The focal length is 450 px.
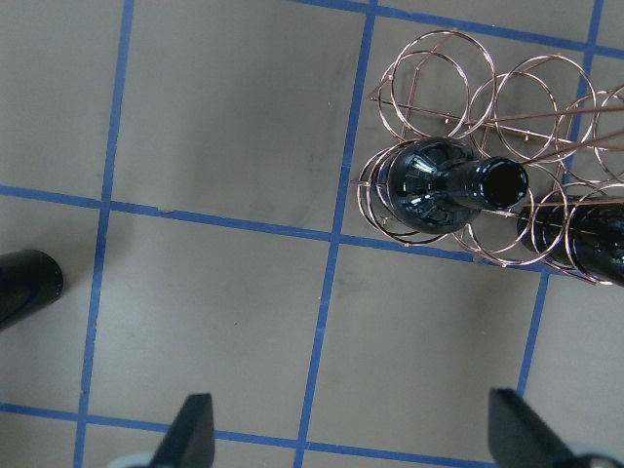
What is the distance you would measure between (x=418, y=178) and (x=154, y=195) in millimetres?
286

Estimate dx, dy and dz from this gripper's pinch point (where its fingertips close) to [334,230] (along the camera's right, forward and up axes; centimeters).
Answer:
(1.0, 32.5, 6.1)

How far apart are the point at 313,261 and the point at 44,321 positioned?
0.970 feet

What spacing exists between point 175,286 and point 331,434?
0.241 meters

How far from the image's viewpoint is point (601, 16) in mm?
471

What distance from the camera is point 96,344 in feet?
1.607

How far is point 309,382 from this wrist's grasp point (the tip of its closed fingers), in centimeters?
35.9

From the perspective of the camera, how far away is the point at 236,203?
47.8 cm

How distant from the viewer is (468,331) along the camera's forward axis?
0.502 meters

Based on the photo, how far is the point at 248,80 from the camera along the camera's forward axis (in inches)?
18.31

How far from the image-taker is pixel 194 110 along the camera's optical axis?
46.7 cm

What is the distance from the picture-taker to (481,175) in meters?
0.237

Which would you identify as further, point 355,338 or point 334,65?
point 355,338

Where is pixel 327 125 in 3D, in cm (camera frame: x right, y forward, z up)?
(1.4, 47.3, 11.4)

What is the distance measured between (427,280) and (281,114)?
0.236m

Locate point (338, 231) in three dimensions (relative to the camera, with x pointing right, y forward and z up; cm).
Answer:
(2.6, 48.5, 0.3)

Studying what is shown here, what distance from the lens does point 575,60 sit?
474mm

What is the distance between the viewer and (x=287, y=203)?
18.91 inches

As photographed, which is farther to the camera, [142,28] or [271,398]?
[271,398]

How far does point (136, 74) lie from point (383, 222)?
11.63 inches

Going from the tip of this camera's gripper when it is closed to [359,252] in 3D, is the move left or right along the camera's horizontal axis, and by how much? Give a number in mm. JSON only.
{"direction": "right", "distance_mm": 37}

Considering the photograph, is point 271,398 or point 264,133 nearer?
point 264,133

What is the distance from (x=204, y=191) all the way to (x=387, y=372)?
28.1 cm

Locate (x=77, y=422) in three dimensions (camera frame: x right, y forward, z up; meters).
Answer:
(-0.261, 0.498, -0.208)

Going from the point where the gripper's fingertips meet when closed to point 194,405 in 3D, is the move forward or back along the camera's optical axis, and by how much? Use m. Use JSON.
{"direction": "back", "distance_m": 0.025}
